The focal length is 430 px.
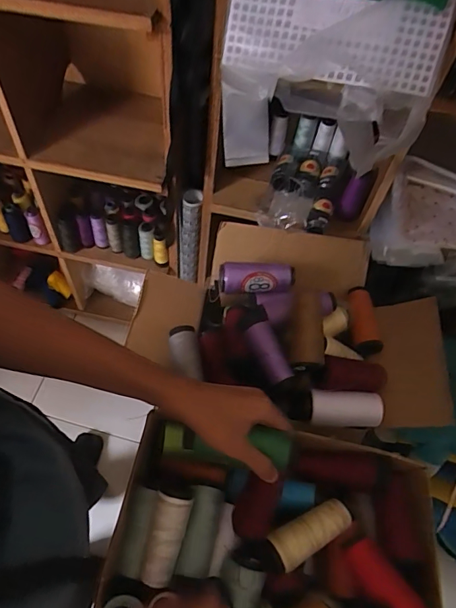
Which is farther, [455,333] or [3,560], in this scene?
[455,333]

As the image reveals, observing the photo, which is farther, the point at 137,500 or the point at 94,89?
the point at 94,89

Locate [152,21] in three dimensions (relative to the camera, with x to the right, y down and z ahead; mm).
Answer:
(-123, -440, 728)

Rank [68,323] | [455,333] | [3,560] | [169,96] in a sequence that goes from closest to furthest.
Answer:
[3,560] < [68,323] < [169,96] < [455,333]

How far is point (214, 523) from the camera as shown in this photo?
1.642 feet

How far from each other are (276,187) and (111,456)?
0.894 meters

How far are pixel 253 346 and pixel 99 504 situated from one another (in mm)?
857

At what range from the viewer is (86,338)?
378 mm

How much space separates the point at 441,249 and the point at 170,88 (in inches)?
24.56

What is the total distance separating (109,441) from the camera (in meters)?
1.289

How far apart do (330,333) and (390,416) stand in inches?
5.95

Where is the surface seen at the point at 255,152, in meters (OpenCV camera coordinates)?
(0.042, -0.242, 0.745)

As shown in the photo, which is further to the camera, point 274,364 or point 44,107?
point 44,107

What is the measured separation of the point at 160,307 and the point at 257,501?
13.91 inches

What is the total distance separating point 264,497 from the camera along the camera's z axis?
505 millimetres

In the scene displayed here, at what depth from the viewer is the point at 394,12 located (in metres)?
0.650

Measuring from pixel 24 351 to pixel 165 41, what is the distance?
2.023 ft

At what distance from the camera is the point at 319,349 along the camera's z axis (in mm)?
643

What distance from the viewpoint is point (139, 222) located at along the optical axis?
1173 millimetres

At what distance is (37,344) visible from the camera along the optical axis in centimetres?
36.1

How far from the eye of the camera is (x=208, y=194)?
3.242ft

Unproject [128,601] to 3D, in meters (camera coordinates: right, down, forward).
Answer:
(-0.107, 0.320, 0.427)

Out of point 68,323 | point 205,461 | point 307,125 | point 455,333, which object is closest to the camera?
point 68,323
